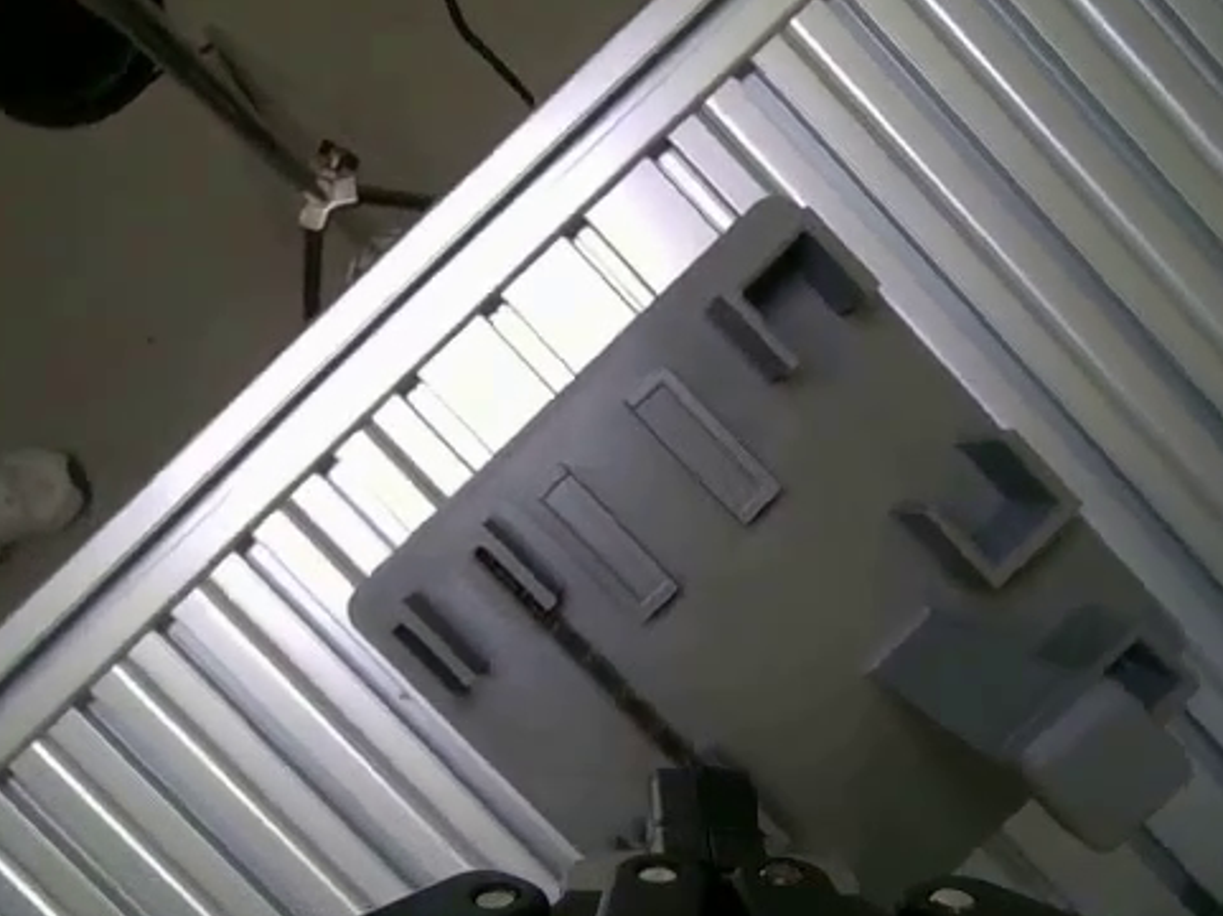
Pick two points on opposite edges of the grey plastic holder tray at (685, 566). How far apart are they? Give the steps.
Actual size ≈ 21.3 cm
Edges: (563, 397), (979, 840)
Size in the image = √((979 - 563)² + (840 - 397)²) = 608 px
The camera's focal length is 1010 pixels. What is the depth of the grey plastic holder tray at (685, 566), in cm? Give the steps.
Distance from the camera = focal length · actual size / size in the image = 1010 · 21.3 / 608 = 35.4 cm
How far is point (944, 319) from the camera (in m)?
0.347
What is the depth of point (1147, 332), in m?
0.349
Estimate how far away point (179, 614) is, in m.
0.349
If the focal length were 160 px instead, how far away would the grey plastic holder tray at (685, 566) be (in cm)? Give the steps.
Distance from the camera = focal length · actual size / size in the image = 160 · 21.3 / 608 = 5.6 cm
